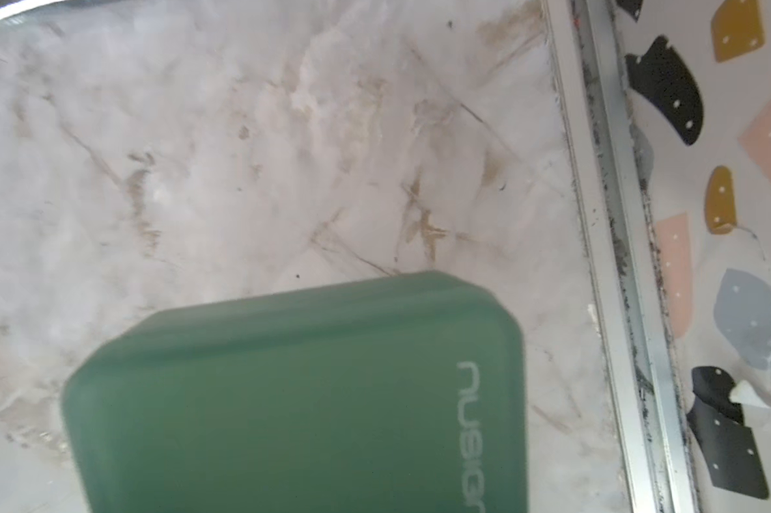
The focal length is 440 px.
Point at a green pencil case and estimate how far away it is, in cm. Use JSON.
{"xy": [308, 449], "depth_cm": 6.7}
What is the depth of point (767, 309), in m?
0.174
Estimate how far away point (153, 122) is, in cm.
16.5
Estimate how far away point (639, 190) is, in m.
0.218
